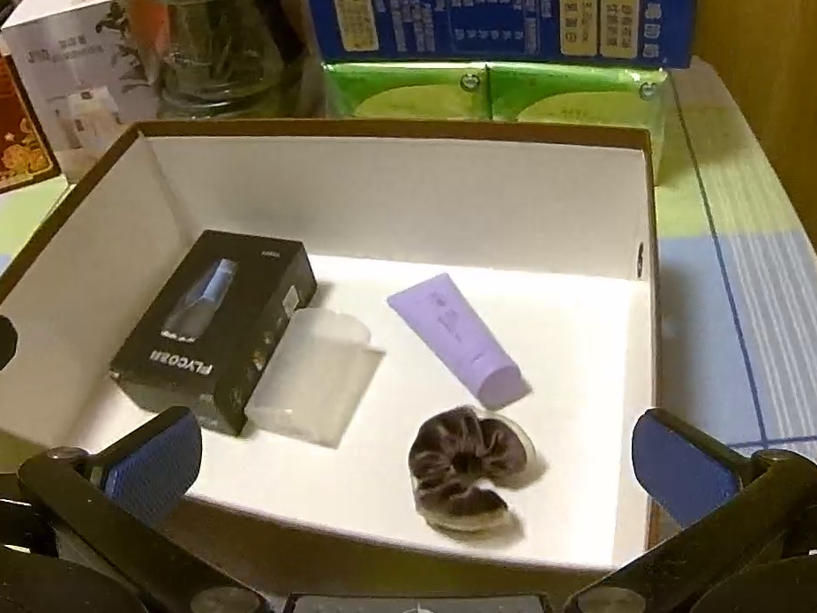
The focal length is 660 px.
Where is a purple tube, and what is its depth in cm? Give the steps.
Position in the image: (460, 338)
Endpoints: (439, 359), (486, 324)
Span in pixels = √((486 - 439)² + (359 - 324)²) = 59 px
Actual span ≈ 3.3 cm
Distance = focal length · actual span / span in pixels = 660 · 3.3 / 59 = 36.9 cm
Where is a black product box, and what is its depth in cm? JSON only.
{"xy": [217, 329], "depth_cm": 37.4}
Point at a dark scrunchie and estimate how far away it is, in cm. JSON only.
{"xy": [468, 466], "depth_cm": 31.3}
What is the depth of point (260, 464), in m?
0.356
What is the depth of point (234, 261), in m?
0.415
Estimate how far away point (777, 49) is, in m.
0.627
